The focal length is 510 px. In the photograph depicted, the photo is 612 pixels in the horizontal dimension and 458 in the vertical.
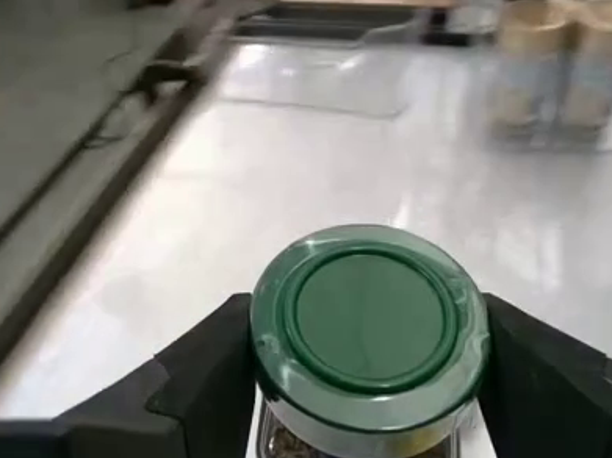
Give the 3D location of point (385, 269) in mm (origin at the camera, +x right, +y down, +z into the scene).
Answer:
(15, 8, 94)

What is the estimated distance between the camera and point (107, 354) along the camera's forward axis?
38.8 centimetres

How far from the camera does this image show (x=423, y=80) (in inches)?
22.80

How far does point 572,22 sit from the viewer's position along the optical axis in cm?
41.6

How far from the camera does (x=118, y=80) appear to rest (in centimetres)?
227.4

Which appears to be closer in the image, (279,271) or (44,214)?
(279,271)

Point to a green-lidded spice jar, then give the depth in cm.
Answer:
[370,316], 8.8 cm

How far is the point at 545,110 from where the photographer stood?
46.7cm

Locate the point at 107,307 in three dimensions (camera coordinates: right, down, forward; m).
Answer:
(-0.162, 0.064, 0.417)

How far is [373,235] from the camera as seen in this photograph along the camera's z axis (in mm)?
100

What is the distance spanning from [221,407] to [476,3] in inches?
27.42

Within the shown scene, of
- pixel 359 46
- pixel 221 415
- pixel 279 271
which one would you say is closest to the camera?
pixel 221 415

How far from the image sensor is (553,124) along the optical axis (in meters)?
0.483

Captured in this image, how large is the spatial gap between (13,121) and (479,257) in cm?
227.6

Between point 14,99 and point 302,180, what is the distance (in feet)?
7.430

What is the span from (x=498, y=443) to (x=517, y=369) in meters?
0.017

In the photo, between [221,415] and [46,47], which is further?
[46,47]

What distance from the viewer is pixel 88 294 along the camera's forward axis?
16.86 inches
